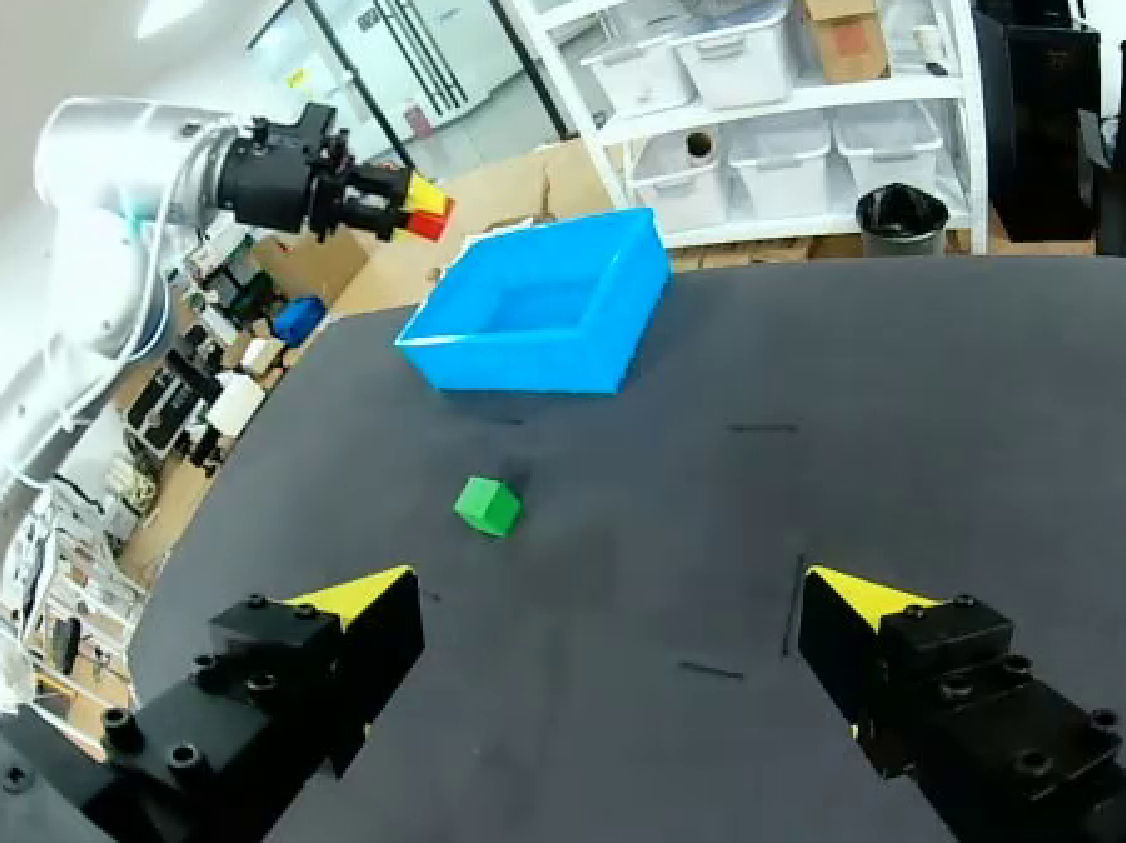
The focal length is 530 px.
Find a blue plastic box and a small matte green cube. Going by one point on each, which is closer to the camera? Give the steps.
Blue plastic box: at (544, 308), depth: about 54.4 cm
Small matte green cube: at (489, 501), depth: about 35.1 cm
Comparison: 35.1 < 54.4
Answer: small matte green cube
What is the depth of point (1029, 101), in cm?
96.7
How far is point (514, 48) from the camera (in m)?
2.99
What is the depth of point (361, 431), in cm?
52.8
